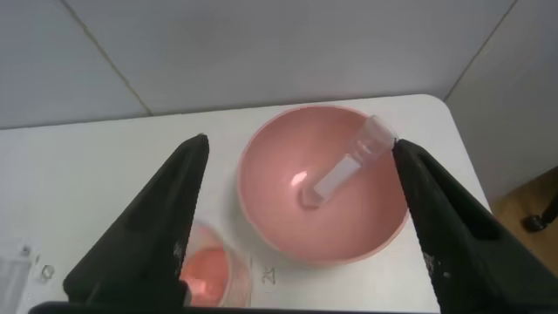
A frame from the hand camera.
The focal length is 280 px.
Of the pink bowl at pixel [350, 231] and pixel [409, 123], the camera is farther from pixel [409, 123].
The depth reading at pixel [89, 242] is 30.5 centimetres.
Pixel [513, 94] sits 38.0 centimetres from the camera.
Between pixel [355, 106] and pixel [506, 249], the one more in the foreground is pixel [506, 249].
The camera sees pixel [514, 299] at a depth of 6.2 centimetres.
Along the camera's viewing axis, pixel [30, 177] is 34.9 centimetres out.
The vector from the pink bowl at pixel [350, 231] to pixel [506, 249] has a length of 20.5 centimetres.
